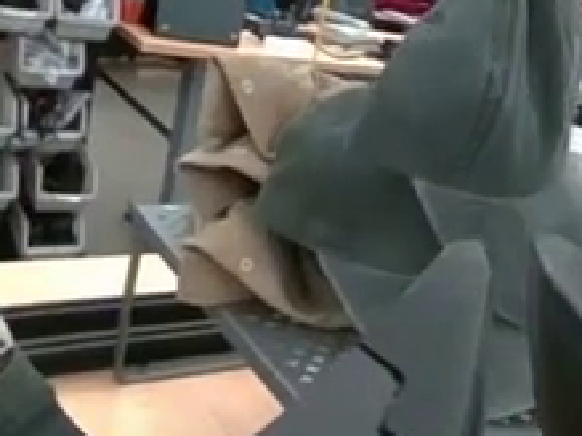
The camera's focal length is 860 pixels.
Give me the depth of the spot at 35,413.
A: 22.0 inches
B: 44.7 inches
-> A
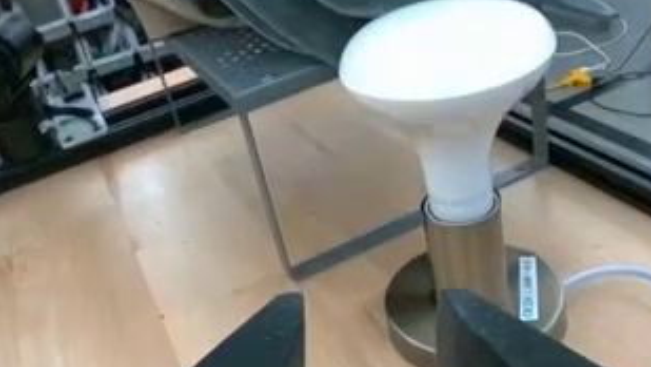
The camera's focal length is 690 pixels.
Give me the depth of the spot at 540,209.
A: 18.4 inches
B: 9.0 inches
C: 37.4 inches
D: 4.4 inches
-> A
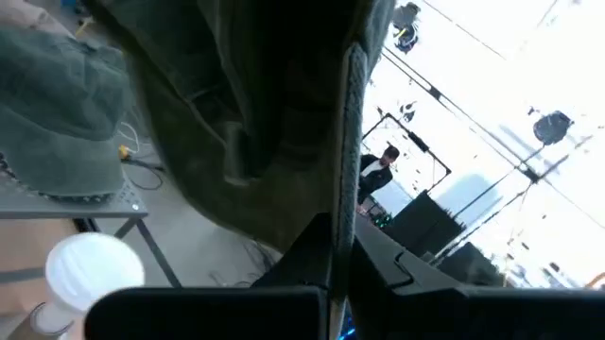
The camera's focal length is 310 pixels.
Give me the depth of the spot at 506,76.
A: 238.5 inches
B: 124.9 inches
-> B
